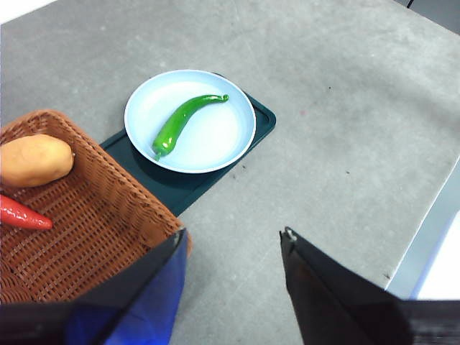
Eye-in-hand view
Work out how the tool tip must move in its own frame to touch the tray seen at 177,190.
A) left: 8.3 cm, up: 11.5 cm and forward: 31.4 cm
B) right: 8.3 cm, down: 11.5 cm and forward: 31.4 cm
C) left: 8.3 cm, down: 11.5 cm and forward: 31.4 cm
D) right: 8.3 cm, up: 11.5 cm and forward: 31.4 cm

C)

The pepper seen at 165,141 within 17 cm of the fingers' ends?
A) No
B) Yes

A)

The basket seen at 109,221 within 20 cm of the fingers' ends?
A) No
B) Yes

A)

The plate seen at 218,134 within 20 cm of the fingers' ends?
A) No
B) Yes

A)

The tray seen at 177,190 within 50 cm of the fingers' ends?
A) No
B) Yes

B)

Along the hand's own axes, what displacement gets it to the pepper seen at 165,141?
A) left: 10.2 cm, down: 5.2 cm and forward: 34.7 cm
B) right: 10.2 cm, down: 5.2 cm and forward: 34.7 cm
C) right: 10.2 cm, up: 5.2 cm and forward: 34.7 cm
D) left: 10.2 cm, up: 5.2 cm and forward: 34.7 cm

A)

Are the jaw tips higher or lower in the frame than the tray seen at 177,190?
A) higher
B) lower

B)

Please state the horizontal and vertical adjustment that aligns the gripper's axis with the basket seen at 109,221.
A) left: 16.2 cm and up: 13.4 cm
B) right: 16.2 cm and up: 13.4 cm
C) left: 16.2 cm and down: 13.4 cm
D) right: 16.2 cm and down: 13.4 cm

C)

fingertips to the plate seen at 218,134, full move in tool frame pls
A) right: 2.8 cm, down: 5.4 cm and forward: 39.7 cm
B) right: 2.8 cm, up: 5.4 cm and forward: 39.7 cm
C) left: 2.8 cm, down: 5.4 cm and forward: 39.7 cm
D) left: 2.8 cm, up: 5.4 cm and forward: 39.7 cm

C)

